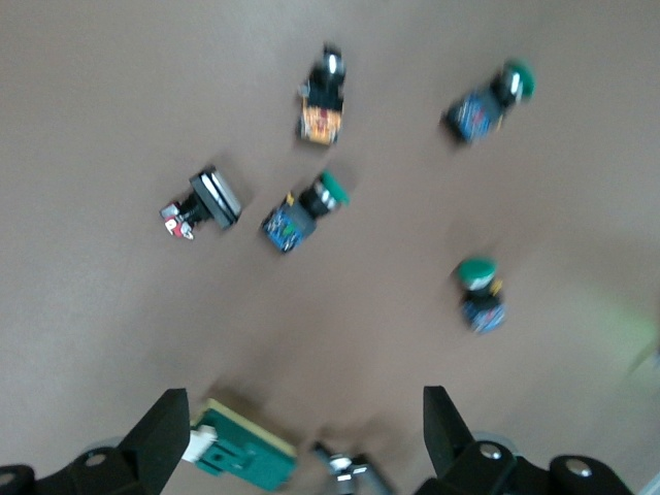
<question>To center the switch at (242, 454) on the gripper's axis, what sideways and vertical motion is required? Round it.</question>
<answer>left: 8 centimeters / down: 17 centimeters</answer>
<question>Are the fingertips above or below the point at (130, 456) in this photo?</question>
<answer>above</answer>
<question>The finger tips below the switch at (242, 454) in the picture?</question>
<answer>no</answer>
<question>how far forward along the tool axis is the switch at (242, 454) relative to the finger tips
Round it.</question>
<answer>22 centimeters</answer>
